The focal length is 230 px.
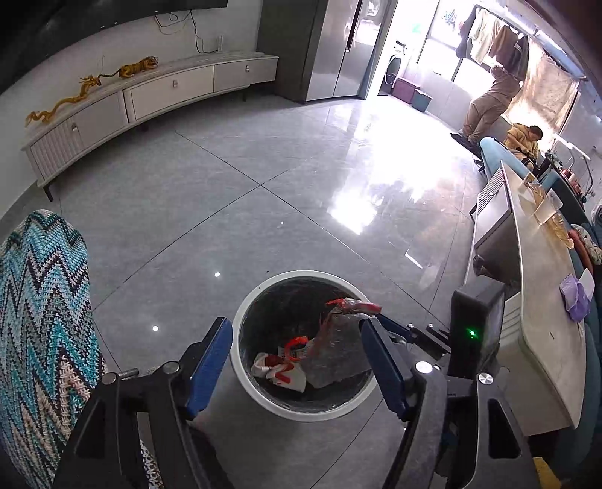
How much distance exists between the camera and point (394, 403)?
7.3 centimetres

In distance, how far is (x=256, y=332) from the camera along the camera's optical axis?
405mm

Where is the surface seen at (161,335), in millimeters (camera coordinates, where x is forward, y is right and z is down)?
(526, -364, 198)

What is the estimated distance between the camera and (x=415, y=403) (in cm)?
6.4

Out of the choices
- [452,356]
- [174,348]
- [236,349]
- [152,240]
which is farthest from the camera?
[152,240]

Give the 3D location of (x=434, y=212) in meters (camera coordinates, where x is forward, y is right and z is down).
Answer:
(1.029, 0.709, -0.256)

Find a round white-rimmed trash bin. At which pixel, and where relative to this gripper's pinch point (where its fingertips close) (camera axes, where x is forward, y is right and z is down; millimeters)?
(240, 361), offset (174, -80, 107)

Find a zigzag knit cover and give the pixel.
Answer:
[41,320]

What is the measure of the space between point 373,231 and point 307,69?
4.470 feet

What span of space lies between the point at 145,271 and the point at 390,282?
0.805 meters

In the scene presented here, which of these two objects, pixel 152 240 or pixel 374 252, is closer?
pixel 152 240

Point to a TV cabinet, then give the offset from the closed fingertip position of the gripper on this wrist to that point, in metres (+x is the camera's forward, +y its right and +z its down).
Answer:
(150, 98), offset (0.731, -0.830, -0.963)

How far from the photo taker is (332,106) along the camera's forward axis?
1625 mm

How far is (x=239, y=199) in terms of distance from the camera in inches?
32.82

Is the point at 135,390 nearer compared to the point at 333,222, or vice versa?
the point at 135,390

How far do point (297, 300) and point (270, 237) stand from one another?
0.370 meters

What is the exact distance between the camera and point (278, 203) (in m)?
0.855

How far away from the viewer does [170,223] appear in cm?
72.4

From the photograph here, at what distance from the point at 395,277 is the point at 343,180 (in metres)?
0.512

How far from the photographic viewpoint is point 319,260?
743mm

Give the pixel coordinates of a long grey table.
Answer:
[542,301]
